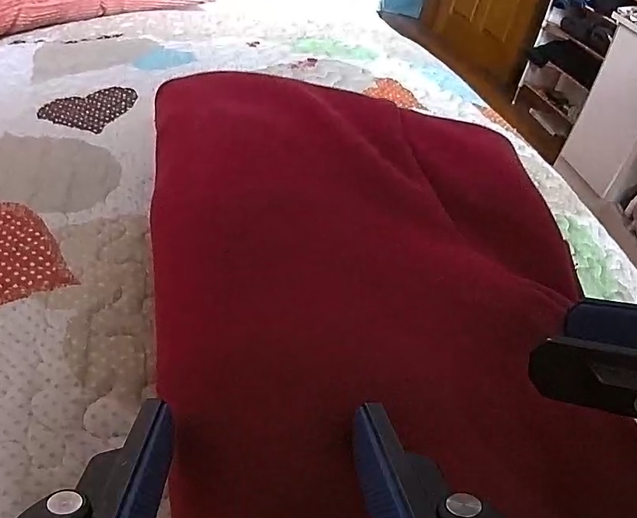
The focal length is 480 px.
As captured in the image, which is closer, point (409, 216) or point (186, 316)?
point (186, 316)

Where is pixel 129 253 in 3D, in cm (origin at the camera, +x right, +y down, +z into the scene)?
(-9.2, -0.4, 22.1)

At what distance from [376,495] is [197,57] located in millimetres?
412

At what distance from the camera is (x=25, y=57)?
0.37m

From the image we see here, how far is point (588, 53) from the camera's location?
1678 millimetres

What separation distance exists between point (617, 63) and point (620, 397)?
1.69 meters

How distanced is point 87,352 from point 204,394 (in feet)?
0.25

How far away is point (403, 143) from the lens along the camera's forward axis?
216 mm

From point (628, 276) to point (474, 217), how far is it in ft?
0.71

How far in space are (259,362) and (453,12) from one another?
318.9 cm

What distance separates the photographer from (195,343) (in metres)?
0.14

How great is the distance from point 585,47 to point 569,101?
32.9cm

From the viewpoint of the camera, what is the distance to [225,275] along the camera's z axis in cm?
15.2

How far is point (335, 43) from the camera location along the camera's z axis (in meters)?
0.50

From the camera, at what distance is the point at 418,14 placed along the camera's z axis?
3096 millimetres

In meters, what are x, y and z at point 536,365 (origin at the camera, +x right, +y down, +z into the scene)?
(0.067, 0.031, 0.132)

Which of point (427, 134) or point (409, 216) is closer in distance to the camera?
point (409, 216)

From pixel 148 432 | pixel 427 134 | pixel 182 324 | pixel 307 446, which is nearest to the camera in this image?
pixel 148 432

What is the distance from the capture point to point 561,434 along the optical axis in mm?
140

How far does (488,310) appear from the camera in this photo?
0.16 m

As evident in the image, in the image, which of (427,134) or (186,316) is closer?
(186,316)

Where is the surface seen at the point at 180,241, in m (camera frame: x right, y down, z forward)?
(-0.048, -0.007, 0.164)

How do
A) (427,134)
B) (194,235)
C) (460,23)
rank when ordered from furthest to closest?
(460,23) → (427,134) → (194,235)
